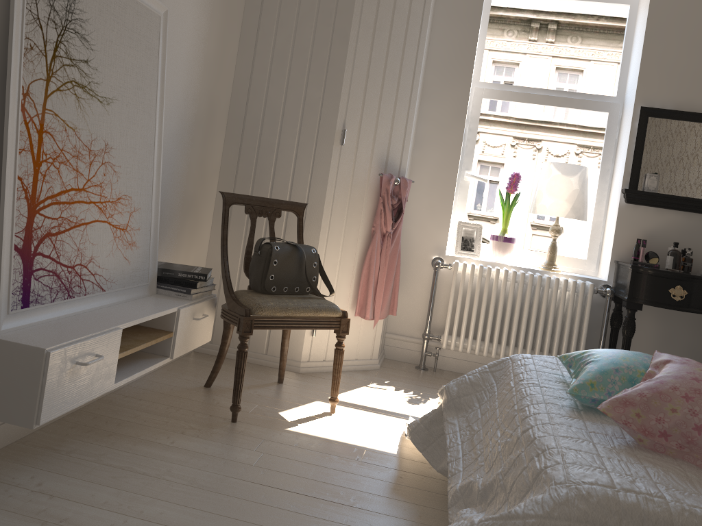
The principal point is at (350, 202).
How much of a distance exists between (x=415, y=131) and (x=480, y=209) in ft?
2.25

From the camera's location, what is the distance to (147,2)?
232 centimetres

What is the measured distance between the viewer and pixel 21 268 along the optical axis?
170 centimetres

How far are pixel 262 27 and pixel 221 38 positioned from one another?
293 millimetres

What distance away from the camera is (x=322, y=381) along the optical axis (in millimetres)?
3090

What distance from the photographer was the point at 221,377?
9.57 feet

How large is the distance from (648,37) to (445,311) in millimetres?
2018

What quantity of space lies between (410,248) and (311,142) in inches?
39.3

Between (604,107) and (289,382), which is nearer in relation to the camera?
(289,382)

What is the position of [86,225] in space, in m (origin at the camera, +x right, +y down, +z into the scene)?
(-0.87, 0.08, 1.98)

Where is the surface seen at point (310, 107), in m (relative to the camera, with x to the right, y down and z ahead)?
(-0.21, -0.51, 3.22)

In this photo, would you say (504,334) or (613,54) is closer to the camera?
(504,334)

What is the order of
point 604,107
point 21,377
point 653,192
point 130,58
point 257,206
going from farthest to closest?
point 604,107, point 653,192, point 257,206, point 130,58, point 21,377

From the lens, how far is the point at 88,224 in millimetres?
1999

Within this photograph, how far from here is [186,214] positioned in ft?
9.77

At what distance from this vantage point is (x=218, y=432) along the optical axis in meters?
2.27

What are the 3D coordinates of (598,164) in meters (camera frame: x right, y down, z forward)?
(1.56, -0.24, 3.81)

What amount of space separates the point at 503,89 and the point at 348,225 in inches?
58.2

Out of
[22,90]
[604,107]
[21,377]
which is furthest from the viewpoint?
[604,107]

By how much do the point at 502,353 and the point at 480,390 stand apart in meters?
1.52

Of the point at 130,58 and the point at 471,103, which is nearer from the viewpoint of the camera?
the point at 130,58

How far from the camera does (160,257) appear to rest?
278 cm

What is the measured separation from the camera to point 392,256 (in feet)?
11.4
